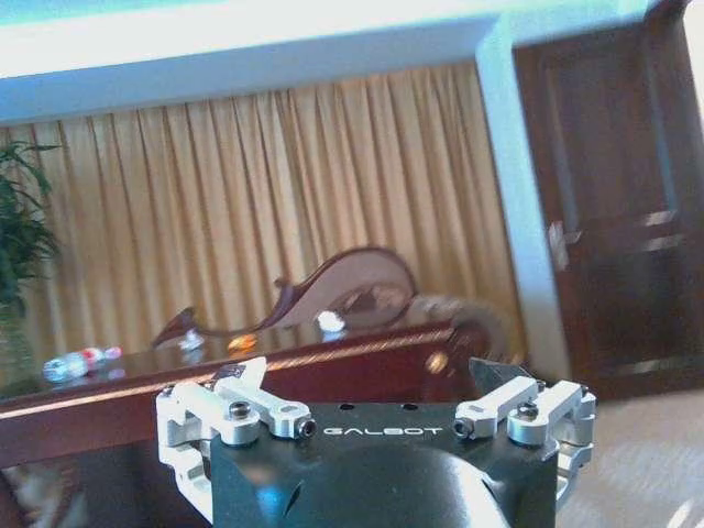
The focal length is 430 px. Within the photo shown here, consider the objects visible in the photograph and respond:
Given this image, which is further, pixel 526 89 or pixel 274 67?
pixel 274 67

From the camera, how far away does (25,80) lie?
233.0 centimetres

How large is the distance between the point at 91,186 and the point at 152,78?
94.2 cm

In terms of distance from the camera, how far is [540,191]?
2.346m

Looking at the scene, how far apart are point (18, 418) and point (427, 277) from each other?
2636mm

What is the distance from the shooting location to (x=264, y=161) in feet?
10.196

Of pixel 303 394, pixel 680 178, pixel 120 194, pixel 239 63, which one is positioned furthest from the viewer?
pixel 120 194

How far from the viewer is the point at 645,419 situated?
202.5 cm

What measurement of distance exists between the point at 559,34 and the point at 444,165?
1114 millimetres

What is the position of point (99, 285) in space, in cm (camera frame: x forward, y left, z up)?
(301.0, 174.4, -12.9)

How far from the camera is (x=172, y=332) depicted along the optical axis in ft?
8.212

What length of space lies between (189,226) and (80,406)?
7.396 ft

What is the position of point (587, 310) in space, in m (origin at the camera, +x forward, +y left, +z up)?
(2.314, -1.301, -0.236)

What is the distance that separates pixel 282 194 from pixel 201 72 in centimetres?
92.4

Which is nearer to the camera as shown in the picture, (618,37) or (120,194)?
(618,37)

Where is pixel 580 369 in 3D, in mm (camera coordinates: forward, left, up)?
(2320, -1264, -553)

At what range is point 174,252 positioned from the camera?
3.058 metres

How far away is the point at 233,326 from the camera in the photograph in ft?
10.034

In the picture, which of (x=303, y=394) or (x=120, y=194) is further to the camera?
(x=120, y=194)

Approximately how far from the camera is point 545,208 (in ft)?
7.682

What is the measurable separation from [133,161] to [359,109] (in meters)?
1.674

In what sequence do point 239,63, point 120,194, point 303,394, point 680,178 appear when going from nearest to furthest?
1. point 303,394
2. point 680,178
3. point 239,63
4. point 120,194

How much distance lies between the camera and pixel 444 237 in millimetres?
3233
